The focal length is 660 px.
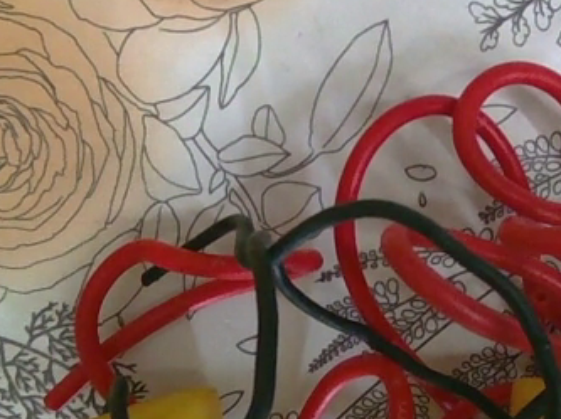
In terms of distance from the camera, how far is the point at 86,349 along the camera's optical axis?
9.7cm

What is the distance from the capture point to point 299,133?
0.093 metres

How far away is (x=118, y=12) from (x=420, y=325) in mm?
62

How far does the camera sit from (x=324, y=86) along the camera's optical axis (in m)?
0.091

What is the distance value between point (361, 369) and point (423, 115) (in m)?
0.038

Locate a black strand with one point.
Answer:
[378,212]

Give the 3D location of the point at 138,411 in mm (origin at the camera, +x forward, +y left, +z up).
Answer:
(85, 17, -25)

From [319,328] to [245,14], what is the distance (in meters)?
0.046

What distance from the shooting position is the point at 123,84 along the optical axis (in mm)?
92

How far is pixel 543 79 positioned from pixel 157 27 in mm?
54

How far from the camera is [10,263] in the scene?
0.315 feet

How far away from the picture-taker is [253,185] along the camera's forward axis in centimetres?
9.4

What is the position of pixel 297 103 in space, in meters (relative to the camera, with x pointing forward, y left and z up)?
(0.092, -0.002, 0.015)

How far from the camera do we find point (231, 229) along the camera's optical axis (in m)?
0.094

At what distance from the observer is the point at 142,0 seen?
90 mm
